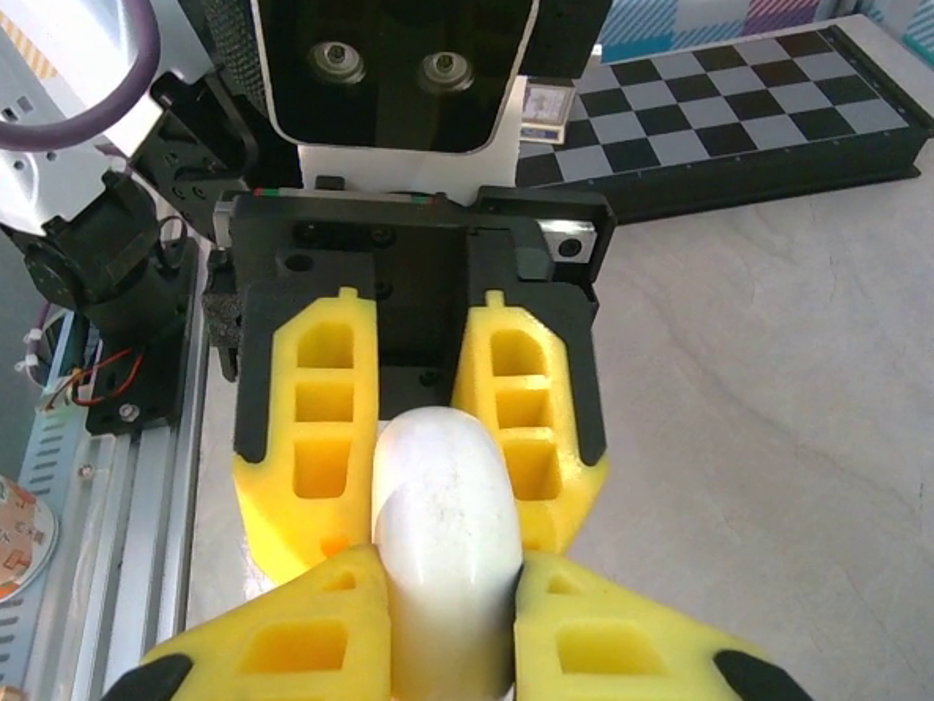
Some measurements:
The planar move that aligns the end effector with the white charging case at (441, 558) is 0.1 cm left and 1.5 cm up.
